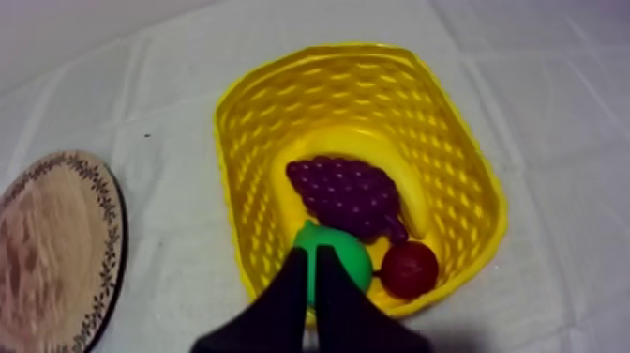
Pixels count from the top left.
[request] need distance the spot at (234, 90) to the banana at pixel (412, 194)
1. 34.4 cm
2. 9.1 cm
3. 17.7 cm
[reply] 3
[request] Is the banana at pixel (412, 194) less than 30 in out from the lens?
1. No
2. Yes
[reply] 2
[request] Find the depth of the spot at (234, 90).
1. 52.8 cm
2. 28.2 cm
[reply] 2
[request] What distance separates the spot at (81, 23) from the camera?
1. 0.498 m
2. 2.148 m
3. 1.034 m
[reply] 1
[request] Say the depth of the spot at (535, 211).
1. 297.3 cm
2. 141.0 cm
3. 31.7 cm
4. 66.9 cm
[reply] 3
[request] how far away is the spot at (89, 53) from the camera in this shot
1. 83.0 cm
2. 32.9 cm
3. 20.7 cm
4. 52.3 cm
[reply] 4
